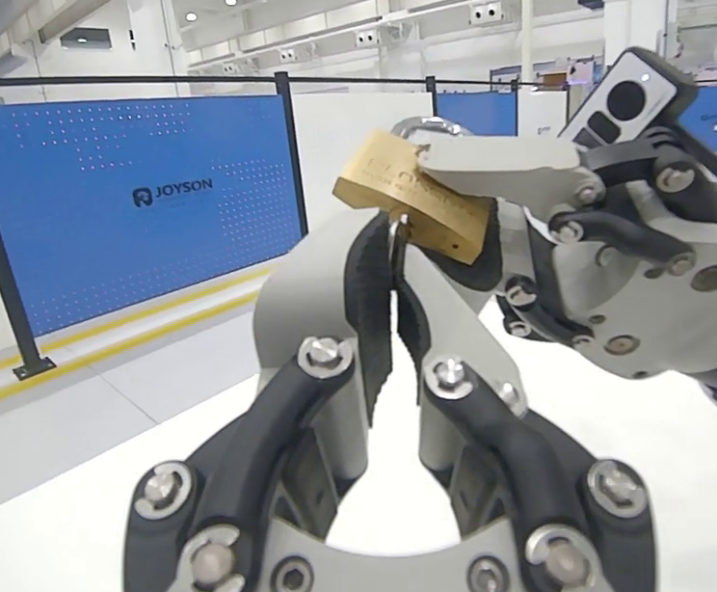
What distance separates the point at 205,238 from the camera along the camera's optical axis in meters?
2.42

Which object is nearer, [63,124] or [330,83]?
[63,124]

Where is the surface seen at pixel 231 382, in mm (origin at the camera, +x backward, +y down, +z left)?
(-1783, 315, 465)

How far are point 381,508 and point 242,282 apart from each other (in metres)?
2.35

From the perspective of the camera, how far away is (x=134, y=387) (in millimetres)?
1793

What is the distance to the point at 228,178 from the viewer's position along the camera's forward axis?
242.6 centimetres

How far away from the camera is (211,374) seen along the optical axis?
6.066 feet

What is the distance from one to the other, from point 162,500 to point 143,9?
6822 millimetres

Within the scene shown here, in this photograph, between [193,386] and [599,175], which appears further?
[193,386]

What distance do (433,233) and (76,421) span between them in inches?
71.75

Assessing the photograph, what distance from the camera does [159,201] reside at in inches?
86.94

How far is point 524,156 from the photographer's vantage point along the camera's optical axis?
0.422ft

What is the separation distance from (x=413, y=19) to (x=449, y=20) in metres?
0.52

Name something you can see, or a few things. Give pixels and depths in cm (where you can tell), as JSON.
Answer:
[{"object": "key", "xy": [401, 237]}, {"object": "tilted lock", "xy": [411, 197], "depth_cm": 13.2}]

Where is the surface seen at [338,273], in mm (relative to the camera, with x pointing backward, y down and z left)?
(-95, -5, 4)

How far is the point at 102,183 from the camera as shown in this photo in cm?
201.7

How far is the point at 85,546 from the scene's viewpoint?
40.3 centimetres

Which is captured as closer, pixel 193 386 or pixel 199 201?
pixel 193 386
